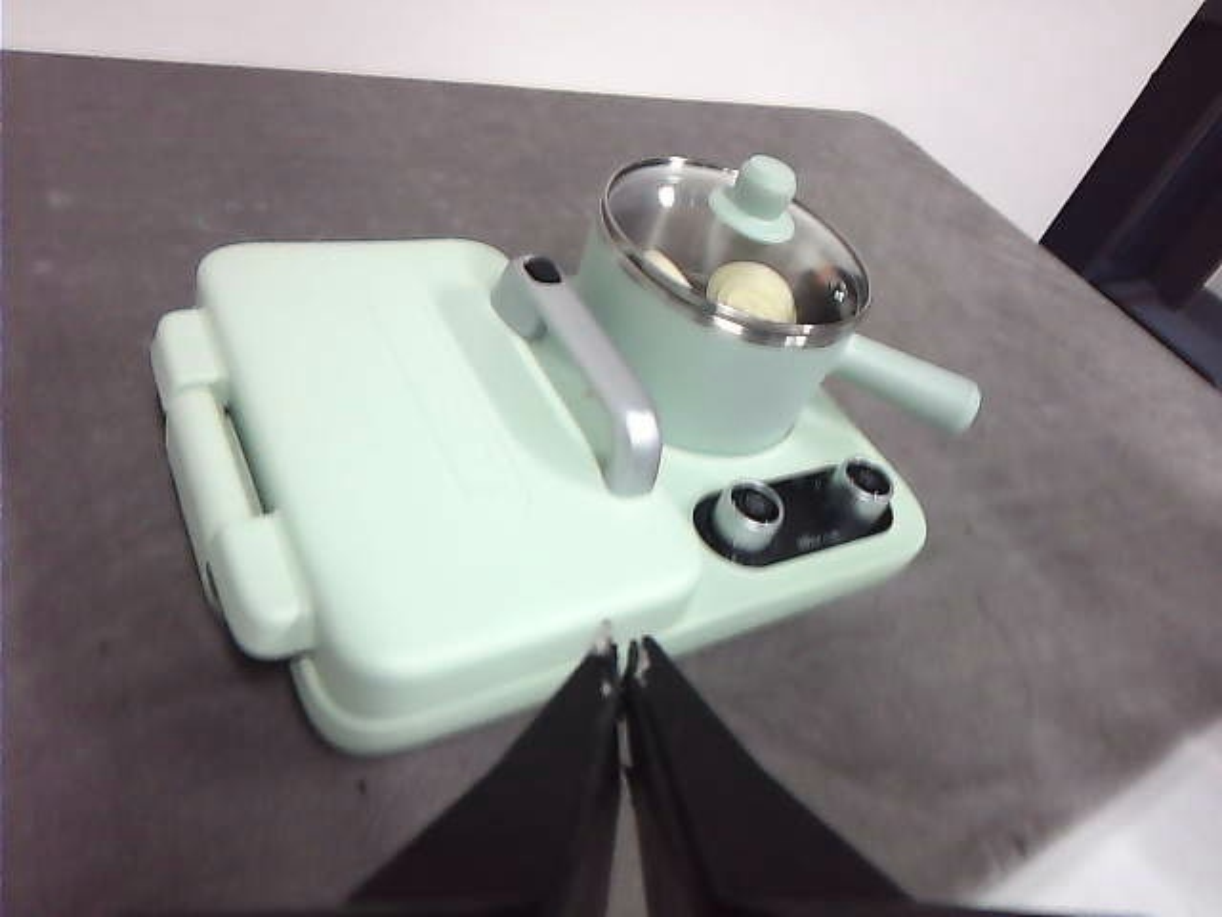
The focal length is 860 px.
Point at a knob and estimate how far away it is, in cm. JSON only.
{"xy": [749, 511], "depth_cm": 43.8}
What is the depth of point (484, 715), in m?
0.354
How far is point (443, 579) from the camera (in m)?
0.331
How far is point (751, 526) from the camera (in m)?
0.420
